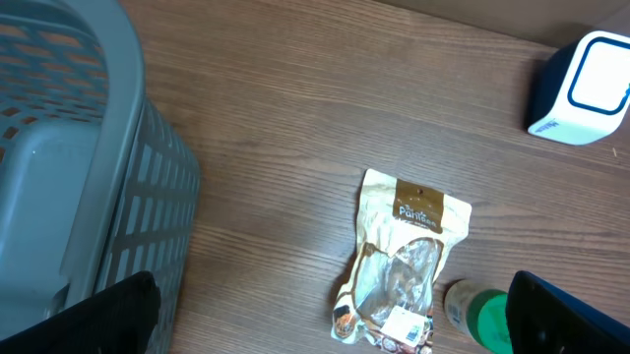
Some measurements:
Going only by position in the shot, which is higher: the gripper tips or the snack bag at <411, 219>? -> In the shot, the snack bag at <411, 219> appears higher than the gripper tips.
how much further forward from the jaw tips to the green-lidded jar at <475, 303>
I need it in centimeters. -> Around 19.1 cm to go.
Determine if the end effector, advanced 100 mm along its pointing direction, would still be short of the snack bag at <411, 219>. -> yep
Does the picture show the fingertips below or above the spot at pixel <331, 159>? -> In the picture, the fingertips are below the spot at pixel <331, 159>.
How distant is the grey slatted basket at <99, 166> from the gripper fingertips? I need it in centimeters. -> The grey slatted basket at <99, 166> is 12.5 cm away.
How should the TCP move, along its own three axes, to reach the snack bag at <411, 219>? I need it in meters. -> Measured from the fingertips in the gripper's frame, the snack bag at <411, 219> lies 0.122 m to the right, 0.156 m down and 0.274 m forward.
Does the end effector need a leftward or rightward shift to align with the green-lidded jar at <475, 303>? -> My answer: right.
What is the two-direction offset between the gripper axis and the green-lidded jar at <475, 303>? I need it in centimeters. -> The in-plane displacement from the gripper axis to the green-lidded jar at <475, 303> amounts to 18.1 cm to the right and 21.4 cm down.
